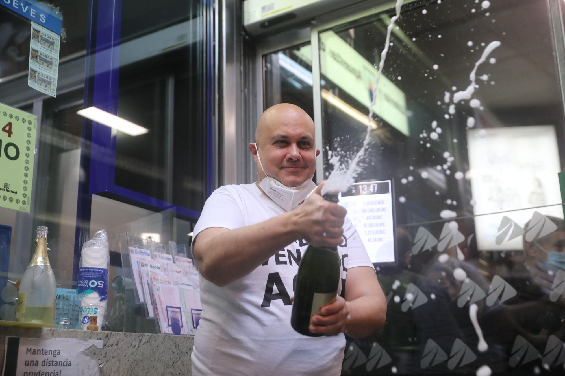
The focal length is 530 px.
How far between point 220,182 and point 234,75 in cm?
61

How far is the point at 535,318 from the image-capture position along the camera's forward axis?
211 cm

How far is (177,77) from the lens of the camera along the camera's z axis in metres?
2.78

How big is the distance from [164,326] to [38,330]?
1.91ft

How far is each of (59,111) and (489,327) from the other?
1.89 meters

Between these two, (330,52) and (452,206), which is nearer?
(452,206)

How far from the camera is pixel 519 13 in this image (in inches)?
92.1

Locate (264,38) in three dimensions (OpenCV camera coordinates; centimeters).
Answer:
(-10, -85, 299)

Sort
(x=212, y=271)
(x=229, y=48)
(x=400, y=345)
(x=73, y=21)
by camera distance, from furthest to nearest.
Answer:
(x=229, y=48)
(x=400, y=345)
(x=73, y=21)
(x=212, y=271)

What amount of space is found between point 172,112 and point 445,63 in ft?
4.50

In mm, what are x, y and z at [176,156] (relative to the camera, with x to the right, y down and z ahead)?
(-542, -163, 2686)

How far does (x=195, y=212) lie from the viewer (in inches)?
103

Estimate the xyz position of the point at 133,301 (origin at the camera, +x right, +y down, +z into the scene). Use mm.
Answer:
(-530, 403, 1875)

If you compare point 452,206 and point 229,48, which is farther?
point 229,48

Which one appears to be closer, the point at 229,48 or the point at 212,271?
the point at 212,271

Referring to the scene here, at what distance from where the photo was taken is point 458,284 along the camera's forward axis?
2.29 m

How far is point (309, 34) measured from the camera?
285cm

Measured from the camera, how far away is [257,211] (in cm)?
137

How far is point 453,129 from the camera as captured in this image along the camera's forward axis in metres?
2.40

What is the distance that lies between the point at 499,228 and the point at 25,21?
1.98 meters

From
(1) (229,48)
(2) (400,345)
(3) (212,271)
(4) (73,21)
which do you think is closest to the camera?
(3) (212,271)

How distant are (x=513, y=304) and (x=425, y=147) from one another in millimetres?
784

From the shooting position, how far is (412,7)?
2586 millimetres
